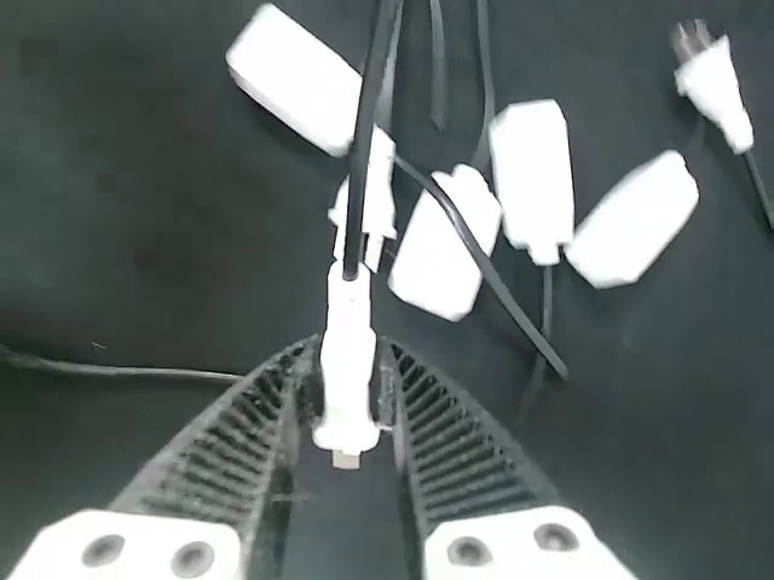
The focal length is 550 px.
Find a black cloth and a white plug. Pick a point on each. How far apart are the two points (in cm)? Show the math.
Black cloth: at (167, 236), depth ≈ 22.6 cm
White plug: at (705, 77), depth ≈ 23.0 cm
Gap in the image plane ≈ 23.3 cm
Depth gap = 23.0 − 22.6 = 0.4 cm
Total distance = √(gap in the image plane² + depth gap²) = √(23.3² + 0.4²) = 23.3 cm
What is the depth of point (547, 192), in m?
0.211
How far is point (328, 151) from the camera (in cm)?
23.0
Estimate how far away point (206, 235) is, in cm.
22.7
